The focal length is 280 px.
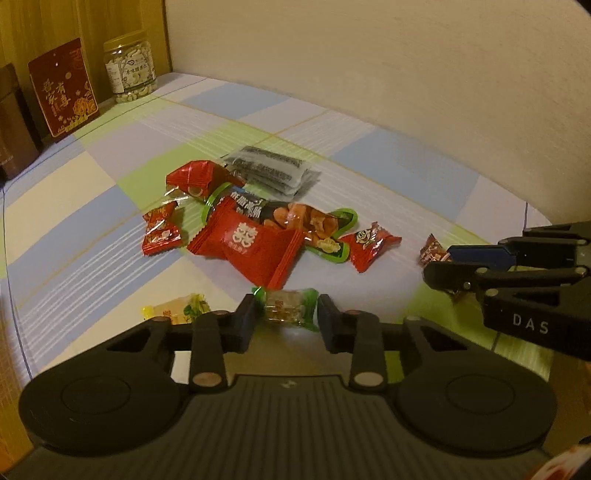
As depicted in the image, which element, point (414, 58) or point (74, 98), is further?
point (74, 98)

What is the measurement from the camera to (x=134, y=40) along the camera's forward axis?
35.9cm

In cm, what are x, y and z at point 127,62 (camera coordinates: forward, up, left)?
(37.5, 31.8, 30.0)

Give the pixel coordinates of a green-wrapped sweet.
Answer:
(288, 308)

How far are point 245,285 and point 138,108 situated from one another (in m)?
0.419

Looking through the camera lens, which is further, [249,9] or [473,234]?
[249,9]

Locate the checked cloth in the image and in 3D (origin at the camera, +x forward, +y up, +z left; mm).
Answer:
(388, 166), at (278, 72, -108)

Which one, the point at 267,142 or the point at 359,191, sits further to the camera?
the point at 267,142

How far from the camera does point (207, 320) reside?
9.5cm

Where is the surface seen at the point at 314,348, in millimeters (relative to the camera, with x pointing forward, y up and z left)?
(152, -68, -16)

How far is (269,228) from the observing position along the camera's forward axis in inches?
7.05

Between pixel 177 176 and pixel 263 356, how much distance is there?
0.488 feet

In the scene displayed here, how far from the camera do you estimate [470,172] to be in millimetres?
280

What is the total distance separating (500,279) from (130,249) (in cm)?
25.5

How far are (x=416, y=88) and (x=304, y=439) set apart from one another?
0.356 m

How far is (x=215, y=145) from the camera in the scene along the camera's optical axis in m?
0.304

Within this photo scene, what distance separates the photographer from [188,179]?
0.671 feet

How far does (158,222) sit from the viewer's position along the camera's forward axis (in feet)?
0.643

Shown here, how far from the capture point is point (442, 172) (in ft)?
0.906
